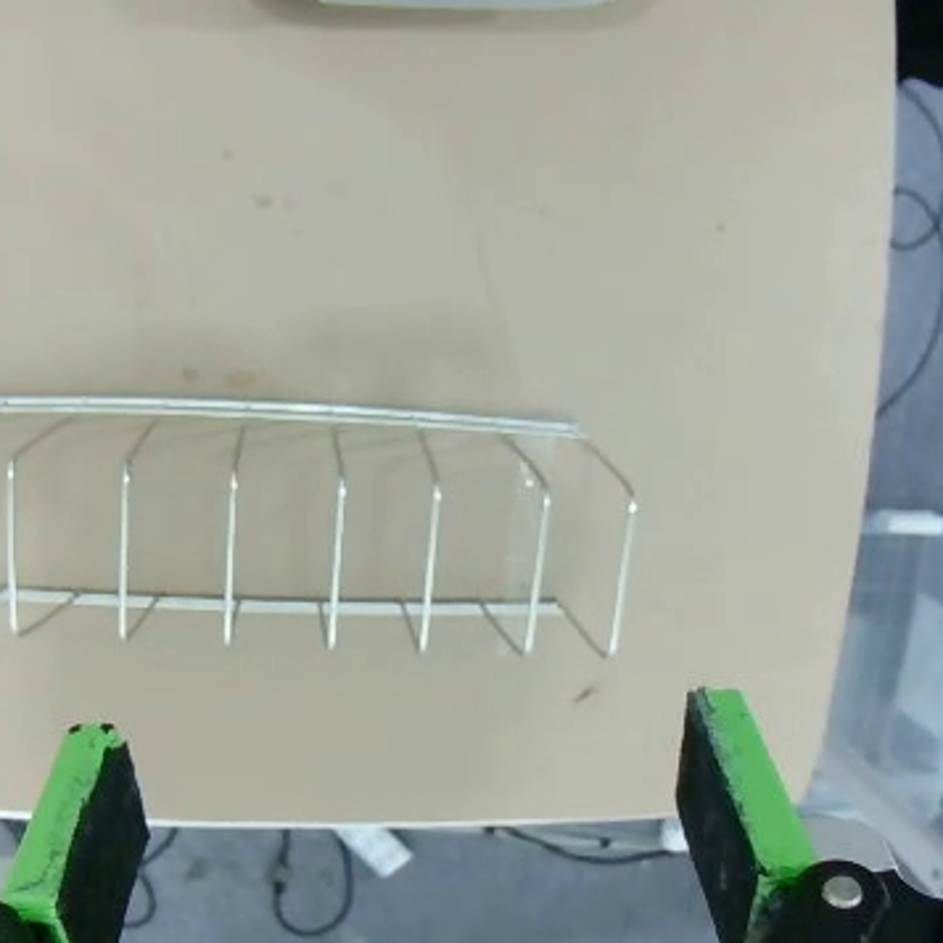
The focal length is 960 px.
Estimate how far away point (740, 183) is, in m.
0.420
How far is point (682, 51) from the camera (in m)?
0.402
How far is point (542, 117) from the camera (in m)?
0.403
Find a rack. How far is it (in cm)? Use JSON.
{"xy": [22, 423], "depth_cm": 40.6}
